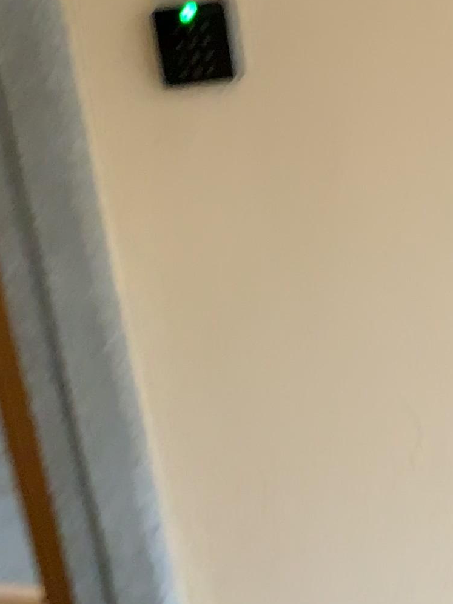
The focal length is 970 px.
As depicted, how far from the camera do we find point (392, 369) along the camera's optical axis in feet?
3.54

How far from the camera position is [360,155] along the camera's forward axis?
1003 mm

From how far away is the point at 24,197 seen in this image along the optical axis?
1.09 meters

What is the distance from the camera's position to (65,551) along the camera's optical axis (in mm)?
1256

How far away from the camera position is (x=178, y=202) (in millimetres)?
1086

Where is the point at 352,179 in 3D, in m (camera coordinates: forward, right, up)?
(1.02, 0.13, 0.13)

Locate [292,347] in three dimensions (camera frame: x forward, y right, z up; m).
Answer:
(1.11, 0.07, -0.05)

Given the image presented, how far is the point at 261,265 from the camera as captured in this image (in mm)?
1080

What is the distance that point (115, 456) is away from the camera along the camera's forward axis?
1.19 m

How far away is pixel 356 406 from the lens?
1109 millimetres

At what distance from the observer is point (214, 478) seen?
3.94ft
